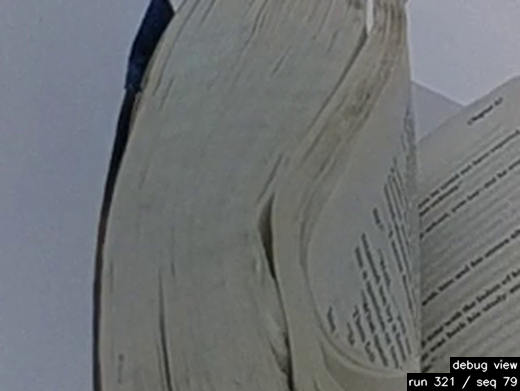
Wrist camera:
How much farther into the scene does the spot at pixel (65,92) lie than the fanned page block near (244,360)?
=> The spot at pixel (65,92) is farther by 70.4 centimeters.
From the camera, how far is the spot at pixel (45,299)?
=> I'd estimate 71.5 centimeters.
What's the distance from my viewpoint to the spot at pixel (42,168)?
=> Its depth is about 76.0 centimeters.
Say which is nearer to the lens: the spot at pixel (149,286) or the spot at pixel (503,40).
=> the spot at pixel (149,286)
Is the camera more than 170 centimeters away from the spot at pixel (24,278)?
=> No.
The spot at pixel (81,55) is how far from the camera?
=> It's roughly 81.2 centimeters from the lens.
